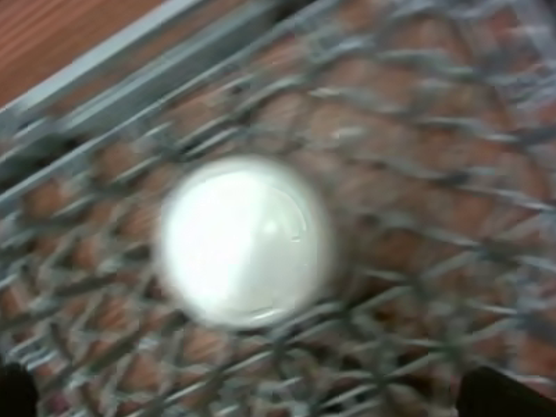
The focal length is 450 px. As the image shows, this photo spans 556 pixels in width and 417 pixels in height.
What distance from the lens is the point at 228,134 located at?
0.338 metres

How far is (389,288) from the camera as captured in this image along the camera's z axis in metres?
0.324

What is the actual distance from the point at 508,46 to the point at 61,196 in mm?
345

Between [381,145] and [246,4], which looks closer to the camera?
[246,4]

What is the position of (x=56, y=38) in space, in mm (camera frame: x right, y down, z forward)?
(-185, -142, 366)

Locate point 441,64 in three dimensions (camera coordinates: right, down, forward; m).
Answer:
(0.113, -0.100, 0.326)

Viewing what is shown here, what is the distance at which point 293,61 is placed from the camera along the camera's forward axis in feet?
1.096

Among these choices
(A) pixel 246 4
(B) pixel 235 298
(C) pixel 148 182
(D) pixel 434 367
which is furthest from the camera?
(C) pixel 148 182

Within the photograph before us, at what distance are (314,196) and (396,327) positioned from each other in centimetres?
13.1

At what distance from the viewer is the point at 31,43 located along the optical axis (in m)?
0.368

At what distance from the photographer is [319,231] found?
0.813 feet

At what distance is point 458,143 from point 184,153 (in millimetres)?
198

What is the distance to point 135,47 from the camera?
0.266m

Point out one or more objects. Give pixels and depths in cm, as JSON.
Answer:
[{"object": "bowl", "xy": [248, 242], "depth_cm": 24.8}]

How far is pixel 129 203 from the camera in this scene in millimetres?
348

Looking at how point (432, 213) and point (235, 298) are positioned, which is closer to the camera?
point (235, 298)

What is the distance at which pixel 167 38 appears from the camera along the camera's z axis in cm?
27.5

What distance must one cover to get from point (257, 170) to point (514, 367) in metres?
0.226
